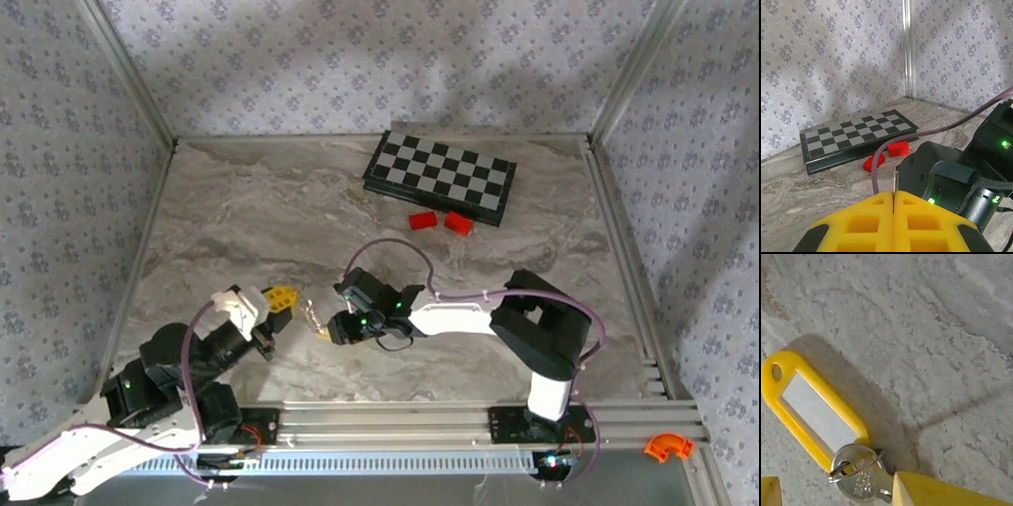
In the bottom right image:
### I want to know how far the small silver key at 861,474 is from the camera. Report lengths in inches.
Looks like 4.4 in.

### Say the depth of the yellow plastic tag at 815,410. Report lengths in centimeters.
That's 11.9 cm.

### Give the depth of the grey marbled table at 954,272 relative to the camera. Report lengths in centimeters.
It's 10.0 cm away.

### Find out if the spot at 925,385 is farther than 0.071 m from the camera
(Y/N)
Y

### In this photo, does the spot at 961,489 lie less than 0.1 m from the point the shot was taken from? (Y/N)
Y

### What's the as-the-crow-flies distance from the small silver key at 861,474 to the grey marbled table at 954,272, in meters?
Roughly 0.065 m in a straight line.

